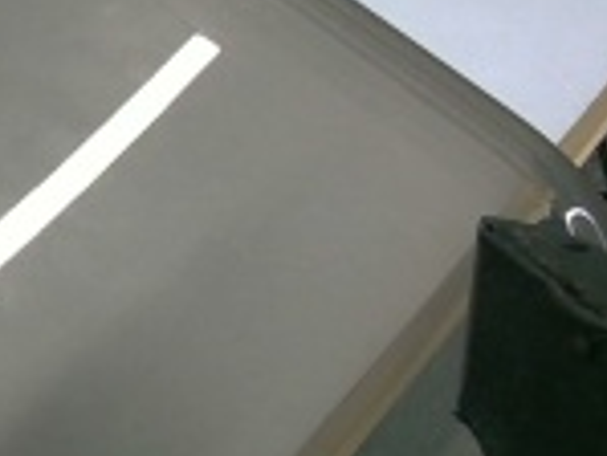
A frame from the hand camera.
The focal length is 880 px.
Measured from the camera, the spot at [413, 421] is 0.151 m away.
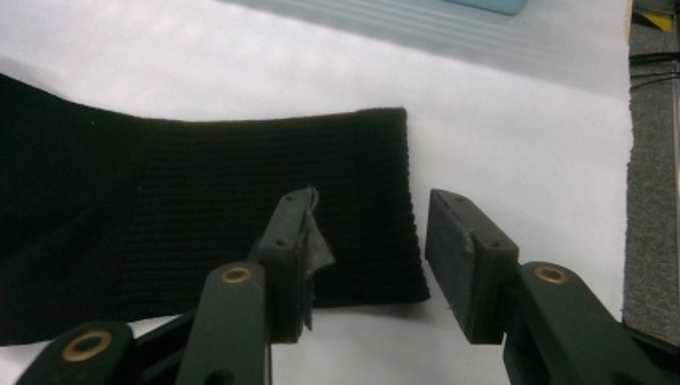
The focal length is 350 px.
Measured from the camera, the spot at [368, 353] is 0.109 m away.
